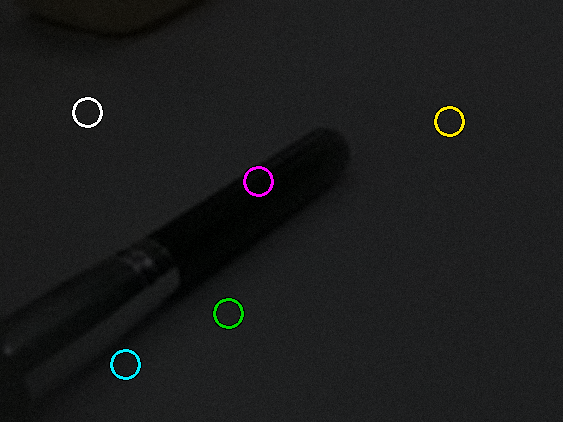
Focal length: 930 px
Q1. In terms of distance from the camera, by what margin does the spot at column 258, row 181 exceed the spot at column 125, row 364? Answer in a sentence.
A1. Compared with the spot at column 125, row 364, the spot at column 258, row 181 is farther from the lens by 0.038 metres.

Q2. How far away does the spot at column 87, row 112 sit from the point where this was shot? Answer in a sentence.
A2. Measured from the camera, the spot at column 87, row 112 is 0.356 metres away.

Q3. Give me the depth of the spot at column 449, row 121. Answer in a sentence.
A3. The distance from the camera to the spot at column 449, row 121 is 0.322 metres.

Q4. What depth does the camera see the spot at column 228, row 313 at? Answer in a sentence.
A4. The distance between the lens and the spot at column 228, row 313 is 0.250 metres.

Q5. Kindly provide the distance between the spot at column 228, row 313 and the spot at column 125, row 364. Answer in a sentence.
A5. The straight-line distance between the spot at column 228, row 313 and the spot at column 125, row 364 is 0.030 metres.

